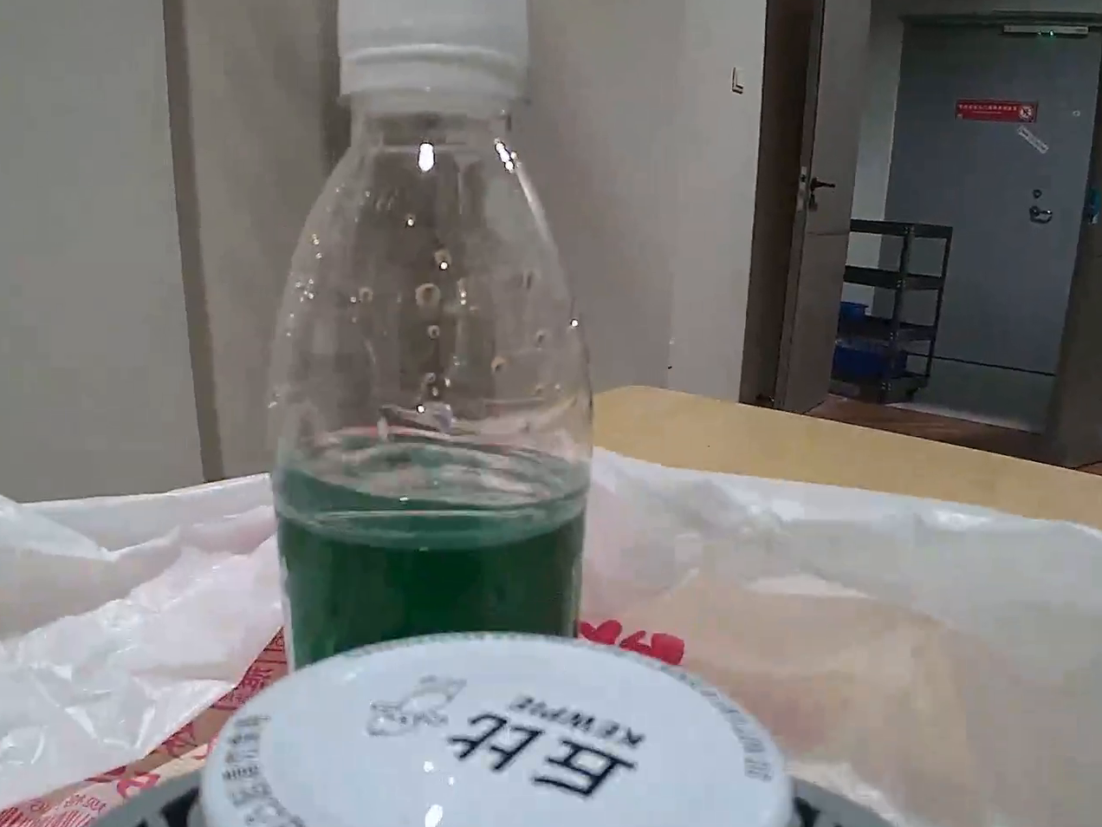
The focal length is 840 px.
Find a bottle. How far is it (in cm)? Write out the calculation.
Location: (425, 373)
Edges: (277, 325), (570, 298)
Apparent size = sqrt((570 - 277)^2 + (325 - 298)^2) = 294 px
Real size ≈ 5.3 cm
Distance from the camera = focal length * real size / apparent size = 840 * 5.3 / 294 = 15.1 cm
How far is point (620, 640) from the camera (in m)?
0.26
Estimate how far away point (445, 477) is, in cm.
14.1
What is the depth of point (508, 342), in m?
0.14
